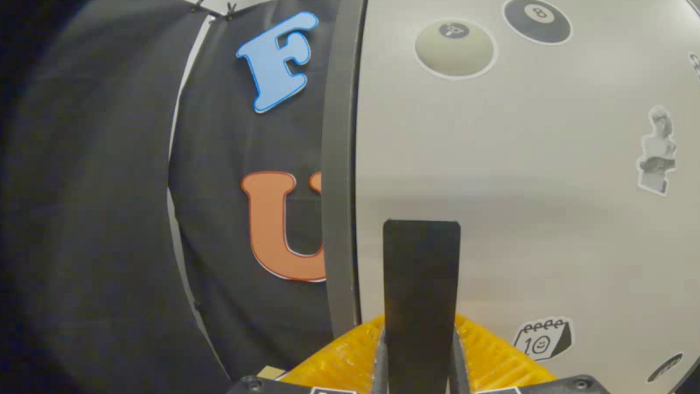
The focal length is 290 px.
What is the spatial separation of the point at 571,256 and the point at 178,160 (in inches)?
37.64

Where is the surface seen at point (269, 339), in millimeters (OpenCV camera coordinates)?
(-258, 460, 712)

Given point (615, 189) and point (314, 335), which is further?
point (314, 335)

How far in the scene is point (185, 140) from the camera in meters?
0.78

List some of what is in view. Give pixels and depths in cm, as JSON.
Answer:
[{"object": "black booth cloth", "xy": [232, 237], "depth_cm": 73.9}, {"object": "tall black handle", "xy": [420, 316], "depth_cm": 10.5}, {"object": "small calendar", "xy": [542, 338], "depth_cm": 11.8}, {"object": "cream ball", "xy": [455, 49], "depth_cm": 13.2}, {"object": "black eight ball", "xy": [537, 20], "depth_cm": 11.5}, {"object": "pale cabinet door", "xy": [545, 176], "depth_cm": 11.7}]

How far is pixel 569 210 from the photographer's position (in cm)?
11.4

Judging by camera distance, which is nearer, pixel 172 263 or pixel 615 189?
pixel 615 189

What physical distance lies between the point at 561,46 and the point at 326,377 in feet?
0.73

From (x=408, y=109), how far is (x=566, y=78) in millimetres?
95

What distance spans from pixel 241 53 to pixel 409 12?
2.859 feet

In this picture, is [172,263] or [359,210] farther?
[172,263]

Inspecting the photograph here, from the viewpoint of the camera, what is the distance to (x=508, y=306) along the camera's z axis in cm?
12.4

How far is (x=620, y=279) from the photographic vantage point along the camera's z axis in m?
0.10

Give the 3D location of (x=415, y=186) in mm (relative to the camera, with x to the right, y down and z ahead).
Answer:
(32, -6, 138)

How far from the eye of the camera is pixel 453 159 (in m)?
0.13

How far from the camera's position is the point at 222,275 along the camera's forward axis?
0.75m

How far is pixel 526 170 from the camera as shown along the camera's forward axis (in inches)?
4.74

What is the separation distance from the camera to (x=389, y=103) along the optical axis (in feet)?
0.47
